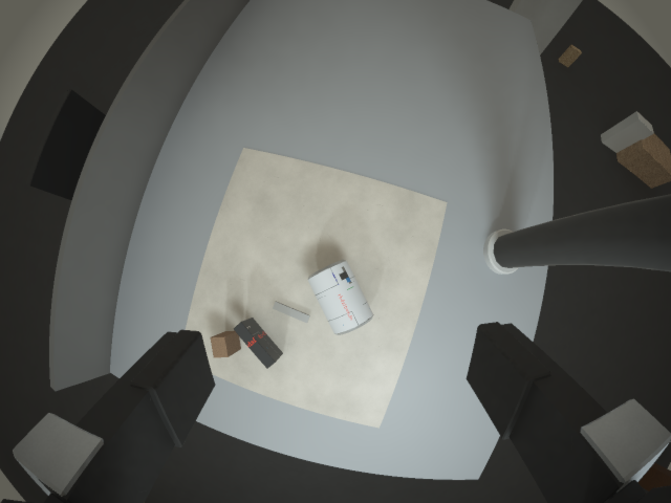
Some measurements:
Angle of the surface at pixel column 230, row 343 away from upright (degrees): 2°
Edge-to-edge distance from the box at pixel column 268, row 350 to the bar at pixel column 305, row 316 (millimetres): 43 mm
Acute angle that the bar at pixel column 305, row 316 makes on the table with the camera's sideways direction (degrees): 21°
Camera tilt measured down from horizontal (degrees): 84°
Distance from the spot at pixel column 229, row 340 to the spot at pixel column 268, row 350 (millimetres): 74 mm
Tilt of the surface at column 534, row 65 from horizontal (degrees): 0°
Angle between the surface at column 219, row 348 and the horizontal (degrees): 1°
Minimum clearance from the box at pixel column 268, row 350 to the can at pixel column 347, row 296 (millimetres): 107 mm
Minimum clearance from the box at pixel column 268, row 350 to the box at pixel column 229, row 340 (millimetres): 20 mm
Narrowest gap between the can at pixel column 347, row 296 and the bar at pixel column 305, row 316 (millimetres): 35 mm
